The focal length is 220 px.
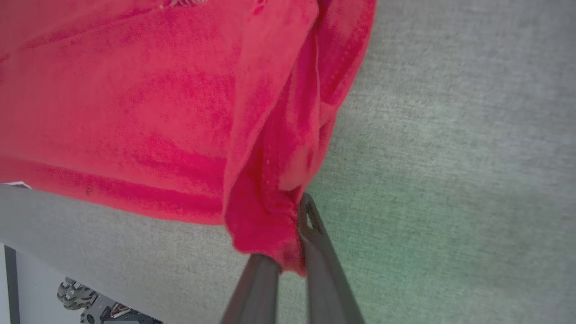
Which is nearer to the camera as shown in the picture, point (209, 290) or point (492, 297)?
point (492, 297)

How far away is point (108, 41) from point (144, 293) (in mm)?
169

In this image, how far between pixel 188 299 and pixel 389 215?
0.145m

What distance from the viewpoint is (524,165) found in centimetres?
9.0

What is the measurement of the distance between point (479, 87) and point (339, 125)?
0.058 metres

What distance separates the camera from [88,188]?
142 mm

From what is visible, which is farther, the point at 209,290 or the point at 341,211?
the point at 209,290

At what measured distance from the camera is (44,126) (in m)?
0.139

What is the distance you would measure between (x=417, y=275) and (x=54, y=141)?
0.756 feet

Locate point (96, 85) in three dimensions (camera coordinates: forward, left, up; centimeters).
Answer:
(12.4, 11.0, 5.3)

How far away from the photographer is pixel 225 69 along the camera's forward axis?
10.5 centimetres

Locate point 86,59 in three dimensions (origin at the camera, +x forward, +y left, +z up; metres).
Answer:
(0.123, 0.116, 0.068)

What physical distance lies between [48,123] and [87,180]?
0.146 feet

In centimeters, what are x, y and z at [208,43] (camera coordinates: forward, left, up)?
(10.5, 3.8, 6.4)

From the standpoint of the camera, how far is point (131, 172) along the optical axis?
0.129 metres

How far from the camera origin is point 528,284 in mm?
96

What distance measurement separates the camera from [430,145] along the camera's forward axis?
0.097 meters

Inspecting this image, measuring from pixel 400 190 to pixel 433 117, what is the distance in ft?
0.114

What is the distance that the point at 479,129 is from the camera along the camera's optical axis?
0.091 m

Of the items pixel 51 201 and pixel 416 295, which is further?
pixel 51 201

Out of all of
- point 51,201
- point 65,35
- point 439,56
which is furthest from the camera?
point 51,201

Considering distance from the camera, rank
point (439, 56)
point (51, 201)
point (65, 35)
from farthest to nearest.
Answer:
point (51, 201), point (65, 35), point (439, 56)

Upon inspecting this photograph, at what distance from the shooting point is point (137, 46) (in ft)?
0.373
